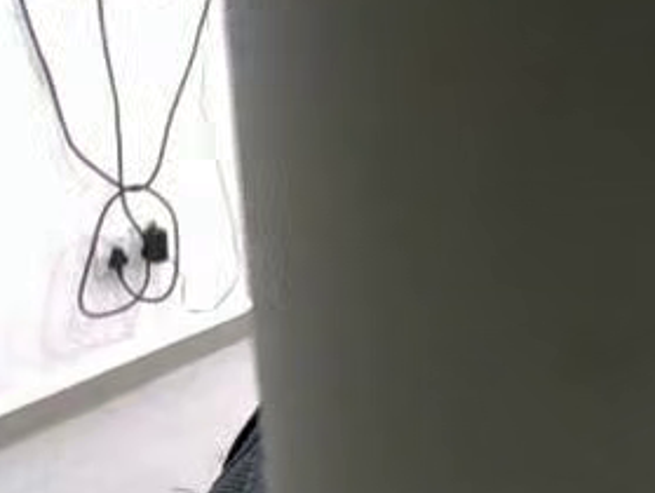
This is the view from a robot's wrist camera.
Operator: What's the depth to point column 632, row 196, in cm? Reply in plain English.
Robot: Roughly 4.7 centimeters.
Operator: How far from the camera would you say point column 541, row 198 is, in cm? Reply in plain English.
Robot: It's about 4.8 centimeters away.
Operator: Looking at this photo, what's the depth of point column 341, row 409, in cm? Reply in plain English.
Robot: Maybe 5.4 centimeters.
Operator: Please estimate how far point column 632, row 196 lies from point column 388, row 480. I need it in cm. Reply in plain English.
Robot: Around 2.1 centimeters, point to point.
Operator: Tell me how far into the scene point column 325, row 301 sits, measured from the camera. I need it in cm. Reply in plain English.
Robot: Approximately 5.3 centimeters.
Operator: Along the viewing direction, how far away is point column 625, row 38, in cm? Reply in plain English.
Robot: Roughly 4.6 centimeters from the viewpoint.
